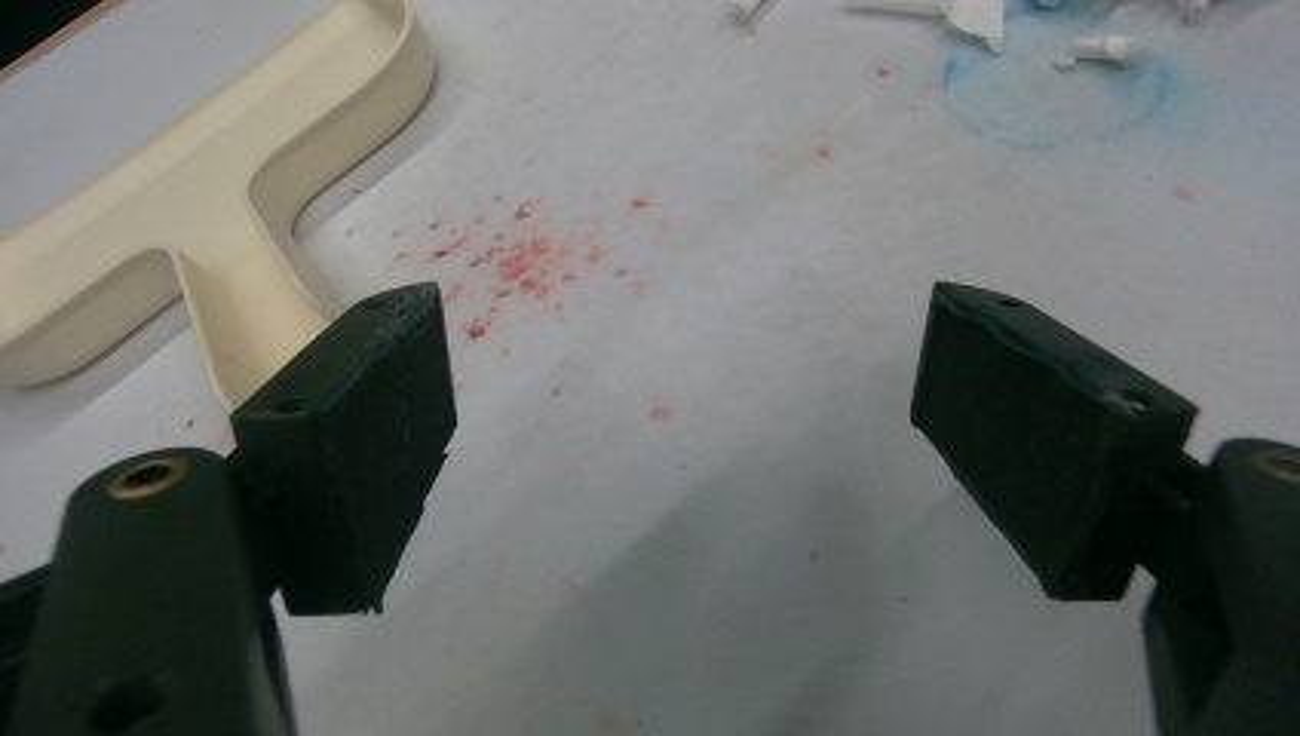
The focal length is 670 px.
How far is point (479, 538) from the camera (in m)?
0.133
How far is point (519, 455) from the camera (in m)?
0.140
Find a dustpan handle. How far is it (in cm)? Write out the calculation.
Pixel: (231, 262)
Edges: (30, 385), (416, 113)
Size in the image = sqrt((416 - 30)^2 + (385 - 113)^2) = 472 px
Physical size ≈ 13.6 cm
Distance = focal length * physical size / size in the image = 670 * 13.6 / 472 = 19.3 cm
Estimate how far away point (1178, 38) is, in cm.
14.7
